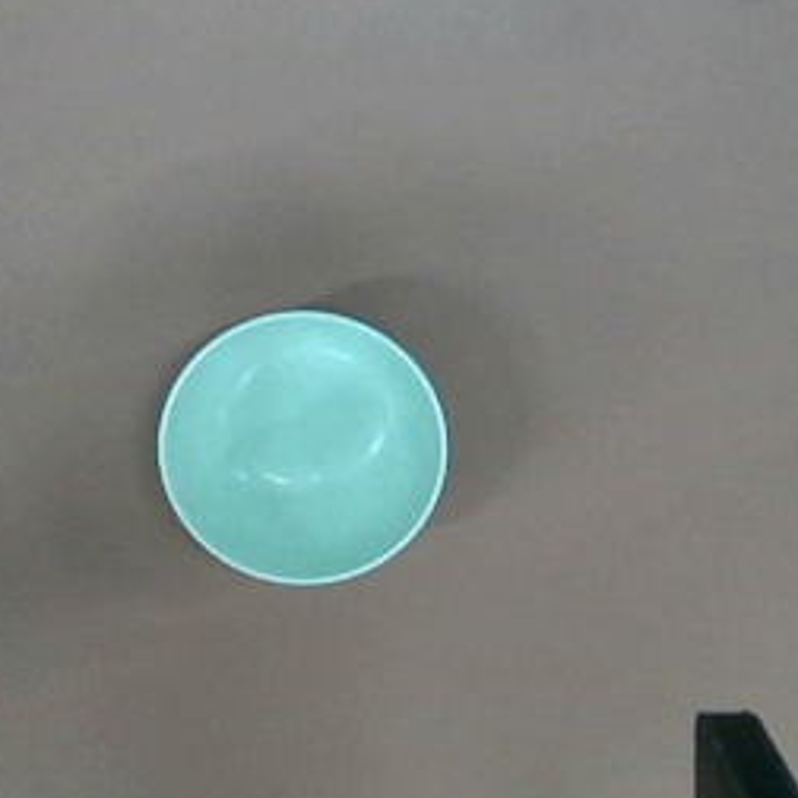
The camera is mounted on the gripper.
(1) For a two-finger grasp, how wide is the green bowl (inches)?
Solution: 5.4
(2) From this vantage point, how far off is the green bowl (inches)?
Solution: 24.3
